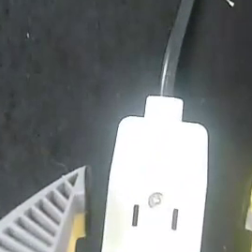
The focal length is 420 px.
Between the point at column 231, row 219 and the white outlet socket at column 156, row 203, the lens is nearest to the white outlet socket at column 156, row 203.
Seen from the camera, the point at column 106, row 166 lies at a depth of 14.6 cm.
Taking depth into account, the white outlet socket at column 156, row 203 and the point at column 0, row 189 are 5.6 cm apart.
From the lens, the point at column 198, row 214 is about 12.0 cm away.
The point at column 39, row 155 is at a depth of 14.6 cm.
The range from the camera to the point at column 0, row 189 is 14.5 cm.
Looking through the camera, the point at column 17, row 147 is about 14.6 cm away.
